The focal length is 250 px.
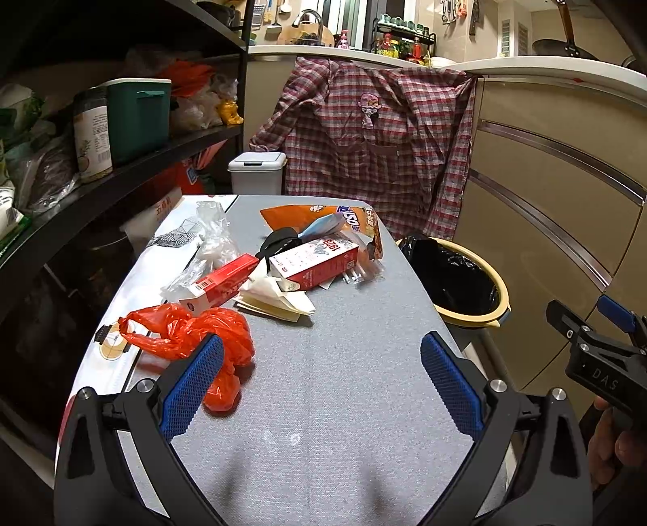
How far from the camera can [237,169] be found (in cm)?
77.2

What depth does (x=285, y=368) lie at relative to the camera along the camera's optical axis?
0.235 meters

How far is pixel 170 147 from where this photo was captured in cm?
42.2

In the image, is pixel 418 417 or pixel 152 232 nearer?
pixel 418 417

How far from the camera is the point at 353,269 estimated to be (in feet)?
1.204

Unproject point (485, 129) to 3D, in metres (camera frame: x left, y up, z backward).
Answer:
(-0.487, 0.405, -0.553)

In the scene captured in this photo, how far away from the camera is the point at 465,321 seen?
344mm

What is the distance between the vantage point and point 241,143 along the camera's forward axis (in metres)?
0.935

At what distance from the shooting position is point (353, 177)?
1.026 metres

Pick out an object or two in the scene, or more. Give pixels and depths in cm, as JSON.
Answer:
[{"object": "orange bag", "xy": [193, 330], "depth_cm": 19.0}, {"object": "red carton", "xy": [313, 258], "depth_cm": 32.3}, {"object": "grey table", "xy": [344, 363], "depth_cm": 24.6}]

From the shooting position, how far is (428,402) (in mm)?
209

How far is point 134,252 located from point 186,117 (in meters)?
0.450

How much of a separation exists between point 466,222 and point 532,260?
1.006 ft

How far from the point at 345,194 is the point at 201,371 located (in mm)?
1078

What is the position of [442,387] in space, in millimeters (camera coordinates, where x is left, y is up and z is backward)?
(-47, -49, -81)

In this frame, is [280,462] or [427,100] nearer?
[280,462]

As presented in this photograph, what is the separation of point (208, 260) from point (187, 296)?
78 mm

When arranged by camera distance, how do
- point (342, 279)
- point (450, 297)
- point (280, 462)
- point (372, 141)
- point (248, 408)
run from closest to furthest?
point (280, 462) → point (248, 408) → point (342, 279) → point (450, 297) → point (372, 141)
